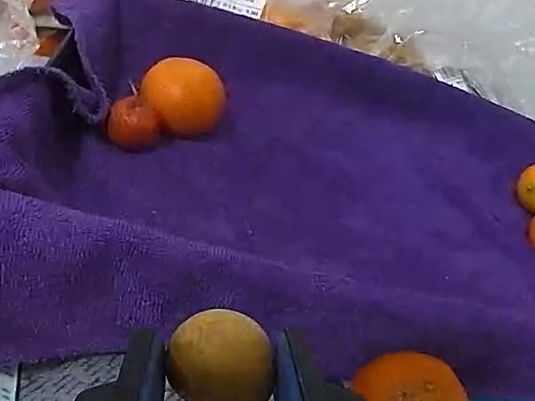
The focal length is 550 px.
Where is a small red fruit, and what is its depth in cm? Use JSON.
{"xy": [134, 121], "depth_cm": 22.5}
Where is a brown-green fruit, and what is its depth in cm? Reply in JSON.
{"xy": [221, 365], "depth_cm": 11.1}
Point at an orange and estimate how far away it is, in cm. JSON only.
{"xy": [183, 95], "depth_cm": 23.9}
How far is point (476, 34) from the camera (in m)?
0.393
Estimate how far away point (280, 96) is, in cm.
31.3
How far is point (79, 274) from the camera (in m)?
0.144
